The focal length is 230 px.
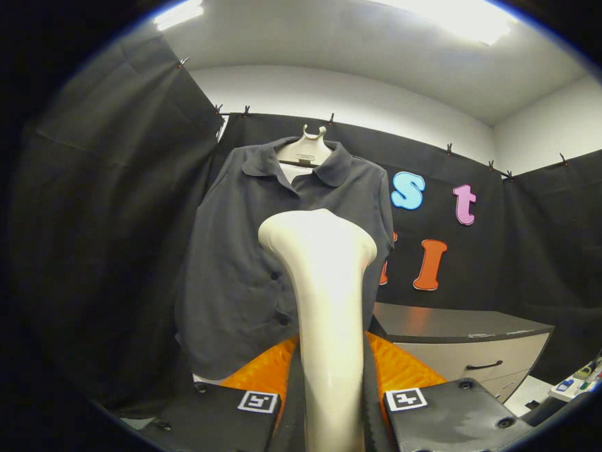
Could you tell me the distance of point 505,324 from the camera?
0.377 meters

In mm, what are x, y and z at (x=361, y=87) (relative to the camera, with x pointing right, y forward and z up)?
(630, 2150, 1930)

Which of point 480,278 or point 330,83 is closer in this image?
point 480,278

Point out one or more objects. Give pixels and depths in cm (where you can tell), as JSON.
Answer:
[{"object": "cream garment steamer", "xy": [326, 309], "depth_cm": 11.0}, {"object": "pale hanger", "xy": [305, 150]}, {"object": "dark grey short-sleeved shirt", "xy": [239, 261], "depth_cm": 45.8}, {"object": "low cabinet", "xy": [467, 344], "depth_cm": 30.8}]

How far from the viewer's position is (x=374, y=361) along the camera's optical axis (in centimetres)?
9.0

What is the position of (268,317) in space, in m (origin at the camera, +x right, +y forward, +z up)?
(-0.071, 0.415, -0.207)

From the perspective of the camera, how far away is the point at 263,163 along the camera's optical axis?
20.86 inches

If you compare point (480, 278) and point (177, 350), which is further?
point (480, 278)

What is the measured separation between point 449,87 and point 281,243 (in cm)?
313.6

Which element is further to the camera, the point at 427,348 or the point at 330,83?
the point at 330,83

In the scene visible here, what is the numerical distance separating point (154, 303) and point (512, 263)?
2.060 meters

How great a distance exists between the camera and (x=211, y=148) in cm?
134.9

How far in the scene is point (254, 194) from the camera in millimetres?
510

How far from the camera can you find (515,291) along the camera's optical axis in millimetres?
863

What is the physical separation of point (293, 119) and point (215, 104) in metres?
0.650

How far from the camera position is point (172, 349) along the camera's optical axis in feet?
2.788

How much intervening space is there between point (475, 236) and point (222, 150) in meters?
1.766

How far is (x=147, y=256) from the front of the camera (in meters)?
0.831
